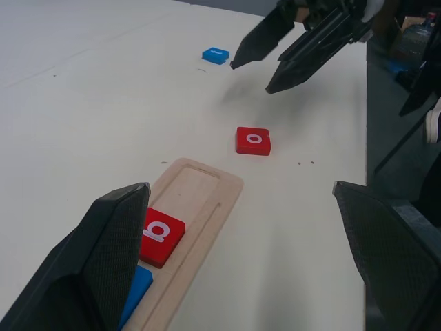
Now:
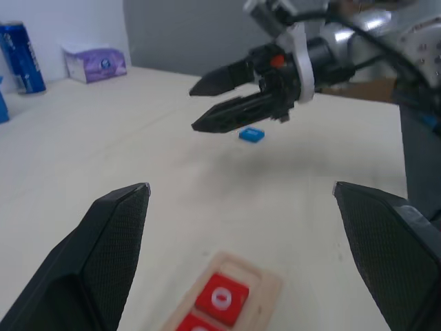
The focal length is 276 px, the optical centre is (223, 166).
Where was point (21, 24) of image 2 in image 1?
out of view
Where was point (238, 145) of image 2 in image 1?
[201, 65]
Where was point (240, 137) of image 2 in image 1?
[203, 58]
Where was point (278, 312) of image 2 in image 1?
[235, 205]
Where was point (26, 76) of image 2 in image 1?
out of view
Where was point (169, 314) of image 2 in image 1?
hidden
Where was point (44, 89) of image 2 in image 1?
out of view
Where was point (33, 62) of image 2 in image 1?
out of view
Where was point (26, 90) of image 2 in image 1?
out of view
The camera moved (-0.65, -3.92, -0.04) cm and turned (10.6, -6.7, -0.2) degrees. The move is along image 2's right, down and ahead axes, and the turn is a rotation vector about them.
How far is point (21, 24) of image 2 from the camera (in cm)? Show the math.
Same point in image 1: out of view, so can't triangulate
Depth ≈ 60.5 cm
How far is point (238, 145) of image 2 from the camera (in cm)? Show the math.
Same point in image 1: (201, 65)
Lens distortion: small
With the camera's turn undone = (201, 65) rotated by (-10.6, 6.7, 0.2) degrees = (234, 120)
Parallax in y = 120 - 145 = -25 px
Pixels from centre = 120 - 166 = -46 px
Depth = (focal length × move down - pixels from centre × move ahead) / parallax = (276 × (-3.92) - (-46) × (-0.04)) / (-25) = (-1081.92 - 1.84) / (-25) = -1083.76 / (-25) = 43.4 cm
